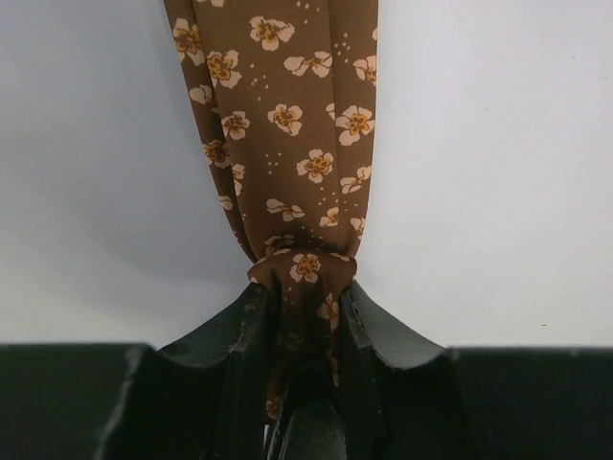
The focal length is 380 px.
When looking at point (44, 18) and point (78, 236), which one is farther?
point (78, 236)

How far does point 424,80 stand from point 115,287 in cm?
13.7

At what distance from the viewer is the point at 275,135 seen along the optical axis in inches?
4.35

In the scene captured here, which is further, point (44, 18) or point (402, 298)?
point (402, 298)

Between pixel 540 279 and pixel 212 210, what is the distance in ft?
0.458

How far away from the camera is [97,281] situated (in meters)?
0.148

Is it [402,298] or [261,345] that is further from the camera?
[402,298]

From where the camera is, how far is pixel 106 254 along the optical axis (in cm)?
14.1

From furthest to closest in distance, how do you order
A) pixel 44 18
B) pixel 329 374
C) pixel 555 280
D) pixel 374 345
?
pixel 555 280, pixel 329 374, pixel 44 18, pixel 374 345

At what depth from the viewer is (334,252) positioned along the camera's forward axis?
0.136 m

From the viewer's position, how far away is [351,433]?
0.088 m

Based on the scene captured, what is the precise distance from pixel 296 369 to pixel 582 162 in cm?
12.3

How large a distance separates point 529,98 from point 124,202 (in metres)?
0.138

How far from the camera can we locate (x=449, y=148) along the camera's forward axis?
124mm

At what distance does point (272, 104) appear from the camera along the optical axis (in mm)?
106

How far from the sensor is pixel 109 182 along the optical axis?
12.5 cm

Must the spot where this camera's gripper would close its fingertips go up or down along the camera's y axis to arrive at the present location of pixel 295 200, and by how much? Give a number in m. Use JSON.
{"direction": "up", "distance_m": 0.028}

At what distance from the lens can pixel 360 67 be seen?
0.344 ft

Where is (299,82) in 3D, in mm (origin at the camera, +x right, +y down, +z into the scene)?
(-3, -42, 104)

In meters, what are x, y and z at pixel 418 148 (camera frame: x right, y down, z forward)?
(0.036, -0.028, 0.123)

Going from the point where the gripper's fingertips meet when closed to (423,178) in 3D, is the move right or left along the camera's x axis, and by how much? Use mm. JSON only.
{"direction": "right", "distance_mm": 42}

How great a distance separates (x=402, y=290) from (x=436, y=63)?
0.294 ft

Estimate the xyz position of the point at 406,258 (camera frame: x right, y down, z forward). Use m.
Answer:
(0.039, 0.010, 0.149)

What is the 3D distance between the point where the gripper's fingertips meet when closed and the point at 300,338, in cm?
2.9

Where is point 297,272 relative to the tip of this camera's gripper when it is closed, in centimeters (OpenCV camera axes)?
(-0.2, -0.5, -2.9)

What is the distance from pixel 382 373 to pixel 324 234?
83mm

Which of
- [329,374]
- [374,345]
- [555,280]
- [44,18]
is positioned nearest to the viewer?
[374,345]
